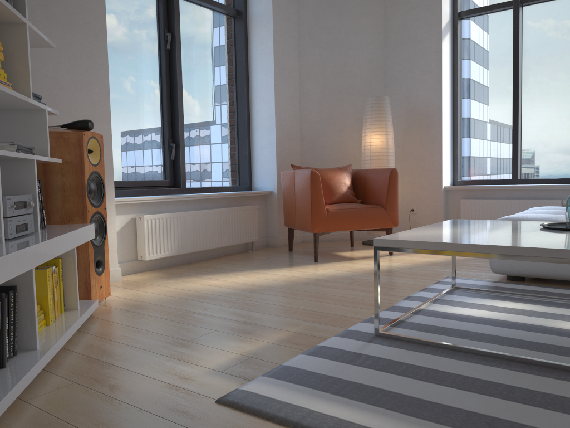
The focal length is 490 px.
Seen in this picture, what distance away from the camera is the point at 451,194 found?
17.7 feet

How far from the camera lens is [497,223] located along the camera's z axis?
2675mm

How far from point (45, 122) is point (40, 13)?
3.77 ft

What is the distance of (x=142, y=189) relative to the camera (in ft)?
14.2

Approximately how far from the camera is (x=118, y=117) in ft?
13.6

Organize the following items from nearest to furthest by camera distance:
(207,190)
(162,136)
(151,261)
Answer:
(151,261) < (162,136) < (207,190)

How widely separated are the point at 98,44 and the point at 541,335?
3.24m

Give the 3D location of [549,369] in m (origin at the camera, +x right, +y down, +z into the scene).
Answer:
(0.95, 0.55, 1.77)

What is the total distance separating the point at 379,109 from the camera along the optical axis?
200 inches

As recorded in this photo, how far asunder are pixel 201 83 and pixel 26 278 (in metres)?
3.39

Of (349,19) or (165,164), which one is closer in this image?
(165,164)

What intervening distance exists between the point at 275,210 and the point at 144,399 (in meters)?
3.64

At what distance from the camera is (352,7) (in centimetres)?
547

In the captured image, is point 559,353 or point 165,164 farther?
point 165,164

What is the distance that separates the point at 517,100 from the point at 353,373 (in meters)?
4.34

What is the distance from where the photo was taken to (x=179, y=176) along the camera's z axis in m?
4.56

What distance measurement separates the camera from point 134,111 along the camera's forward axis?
4.27 m

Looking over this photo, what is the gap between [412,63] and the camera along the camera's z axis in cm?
538

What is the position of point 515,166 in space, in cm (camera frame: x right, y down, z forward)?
(241, -49, 515)

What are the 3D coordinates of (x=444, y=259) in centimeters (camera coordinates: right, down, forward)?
(135, 39, 419)

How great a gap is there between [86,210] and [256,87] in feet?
9.51

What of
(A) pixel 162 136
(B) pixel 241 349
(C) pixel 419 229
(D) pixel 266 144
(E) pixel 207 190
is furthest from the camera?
(D) pixel 266 144

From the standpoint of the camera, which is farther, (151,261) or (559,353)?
(151,261)
